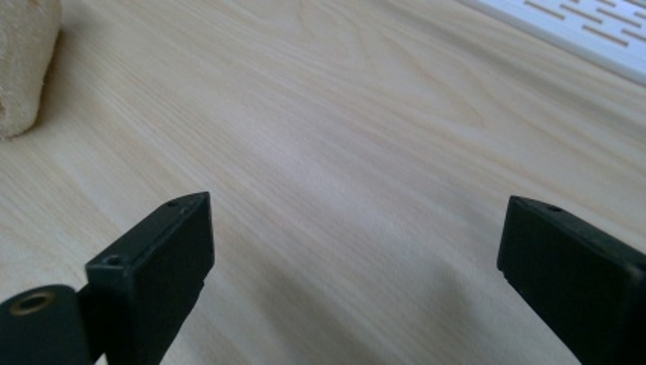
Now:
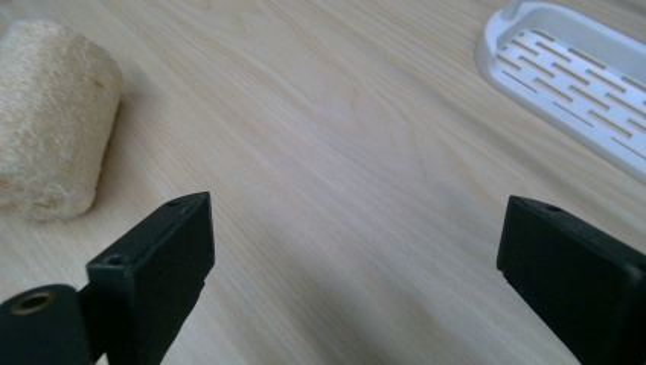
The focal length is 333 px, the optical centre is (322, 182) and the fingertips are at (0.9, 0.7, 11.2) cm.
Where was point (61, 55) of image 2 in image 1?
out of view
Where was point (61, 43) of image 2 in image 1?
out of view
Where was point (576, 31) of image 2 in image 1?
out of view
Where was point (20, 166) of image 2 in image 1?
out of view
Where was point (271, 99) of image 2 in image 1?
[219, 18]
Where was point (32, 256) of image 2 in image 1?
out of view
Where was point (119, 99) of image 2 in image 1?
[59, 26]
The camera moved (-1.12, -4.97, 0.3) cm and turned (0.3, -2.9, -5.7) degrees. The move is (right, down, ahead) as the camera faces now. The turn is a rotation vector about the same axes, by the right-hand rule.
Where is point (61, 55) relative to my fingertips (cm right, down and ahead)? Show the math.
Same point in image 1: out of view, so can't triangulate
Depth by eye: about 14.3 cm
Right of the camera = (x - centre x) * depth / focal length = (61 - 322) * 14.3 / 333 = -11.2 cm
Down from the camera = (y - centre y) * depth / focal length = (55 - 182) * 14.3 / 333 = -5.5 cm
Offset = (right, down, depth) - fingertips = (-11.2, -5.5, 14.3) - (0.9, 0.7, 11.2) = (-12.1, -6.2, 3.1) cm
Would the fingertips close on that exact spot? no
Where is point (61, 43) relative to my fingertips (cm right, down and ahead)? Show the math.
Same point in image 1: out of view, so can't triangulate
Depth by eye: about 14.5 cm
Right of the camera = (x - centre x) * depth / focal length = (61 - 322) * 14.5 / 333 = -11.4 cm
Down from the camera = (y - centre y) * depth / focal length = (43 - 182) * 14.5 / 333 = -6.1 cm
Offset = (right, down, depth) - fingertips = (-11.4, -6.1, 14.5) - (0.9, 0.7, 11.2) = (-12.3, -6.8, 3.3) cm
Would the fingertips close on that exact spot? no
